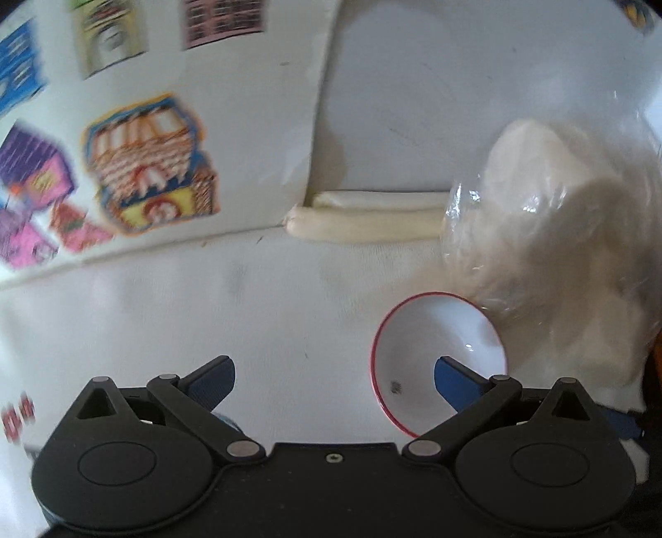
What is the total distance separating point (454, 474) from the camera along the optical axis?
0.049 metres

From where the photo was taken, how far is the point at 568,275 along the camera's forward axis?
0.151 m

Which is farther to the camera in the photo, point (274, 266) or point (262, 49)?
point (274, 266)

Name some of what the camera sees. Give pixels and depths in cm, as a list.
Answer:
- white table (269, 298): 20.2 cm

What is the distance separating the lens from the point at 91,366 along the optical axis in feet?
0.537

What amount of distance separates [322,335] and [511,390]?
13.2 centimetres

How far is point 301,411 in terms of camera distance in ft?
0.578

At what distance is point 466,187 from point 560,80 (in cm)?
12.2

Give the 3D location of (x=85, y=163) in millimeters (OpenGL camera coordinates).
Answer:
(-142, 69, -123)

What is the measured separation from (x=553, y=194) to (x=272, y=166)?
154 mm

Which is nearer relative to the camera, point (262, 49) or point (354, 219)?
point (262, 49)

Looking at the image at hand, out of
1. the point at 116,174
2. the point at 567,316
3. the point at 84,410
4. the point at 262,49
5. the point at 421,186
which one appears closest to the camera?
the point at 84,410

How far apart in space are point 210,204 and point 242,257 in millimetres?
45

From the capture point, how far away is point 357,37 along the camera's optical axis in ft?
0.362

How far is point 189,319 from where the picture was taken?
189mm

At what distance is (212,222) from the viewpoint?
20.0cm

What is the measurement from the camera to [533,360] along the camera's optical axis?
0.672 feet

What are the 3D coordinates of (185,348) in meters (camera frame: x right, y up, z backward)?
(-0.097, -0.041, -0.181)
